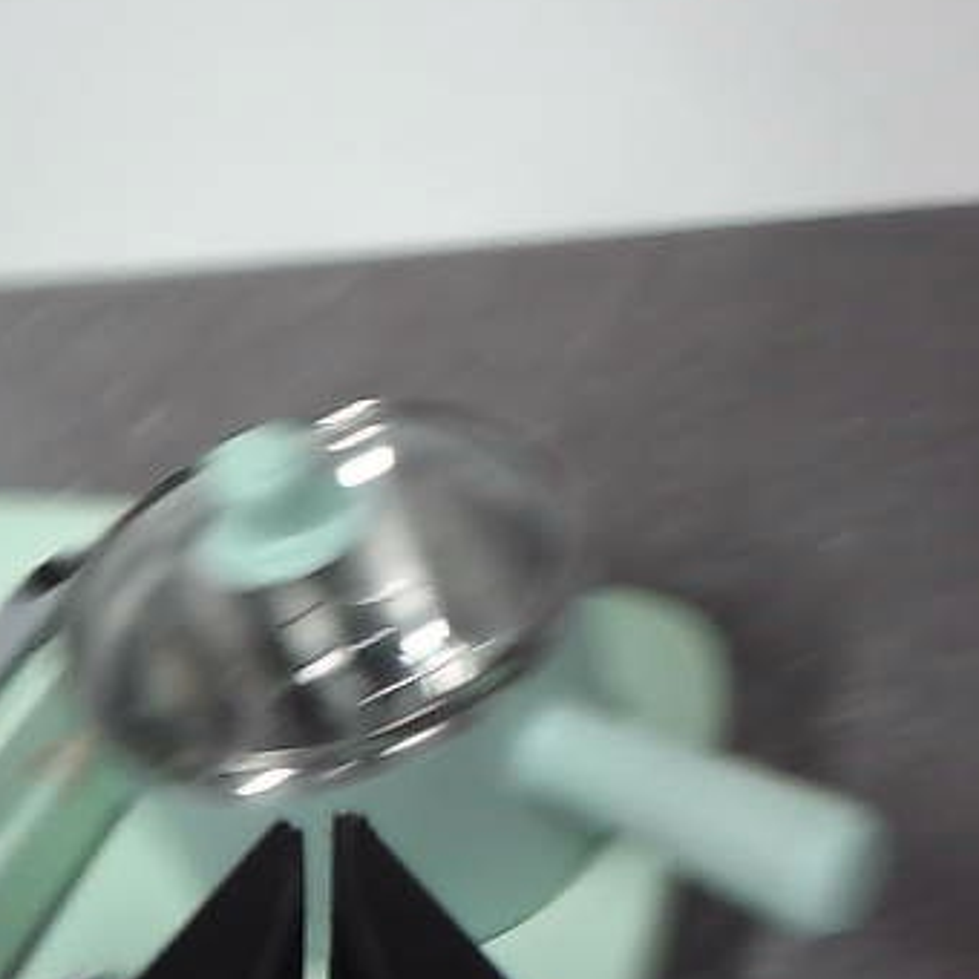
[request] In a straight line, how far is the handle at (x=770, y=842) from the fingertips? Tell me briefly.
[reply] It's 0.197 meters.
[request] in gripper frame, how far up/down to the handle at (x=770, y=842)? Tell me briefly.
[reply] Move 0.092 meters down.
